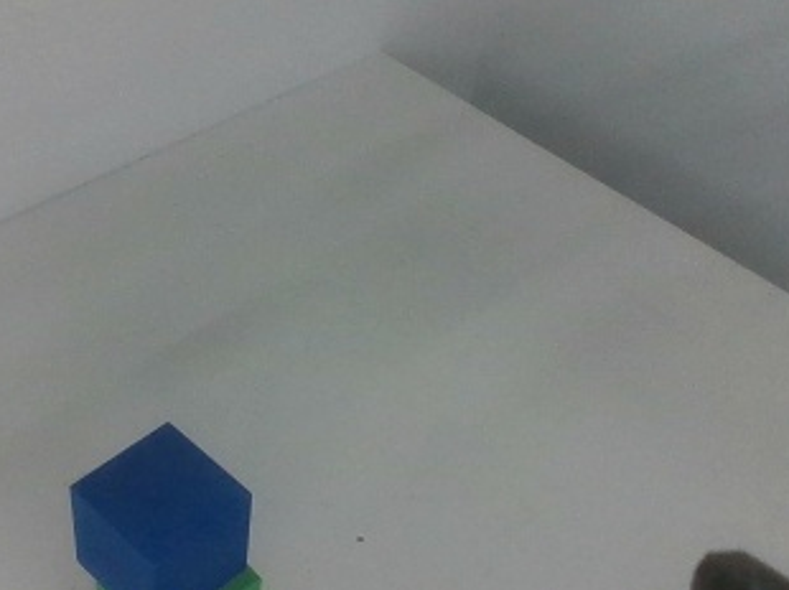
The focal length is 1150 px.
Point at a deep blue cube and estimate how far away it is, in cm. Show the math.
Location: (161, 507)
Edges: (103, 466), (223, 587)
Apparent size = √((223 - 103)² + (587 - 466)²) = 170 px
Physical size ≈ 6.9 cm
Distance = focal length · physical size / apparent size = 1150 · 6.9 / 170 = 46.7 cm
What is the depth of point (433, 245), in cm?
79.5
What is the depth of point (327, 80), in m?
0.938
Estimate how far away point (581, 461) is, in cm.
66.6
